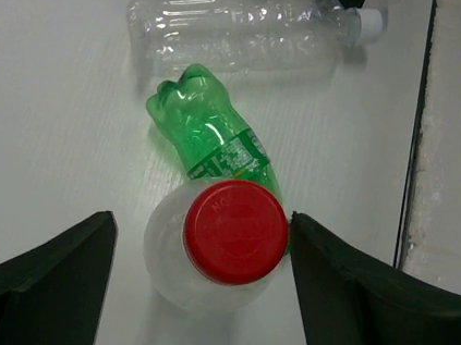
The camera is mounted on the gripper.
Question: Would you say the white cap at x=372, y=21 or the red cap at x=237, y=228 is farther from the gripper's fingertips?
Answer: the white cap

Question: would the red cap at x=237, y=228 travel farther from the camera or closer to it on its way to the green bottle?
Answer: farther

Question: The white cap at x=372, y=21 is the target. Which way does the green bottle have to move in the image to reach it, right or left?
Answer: right

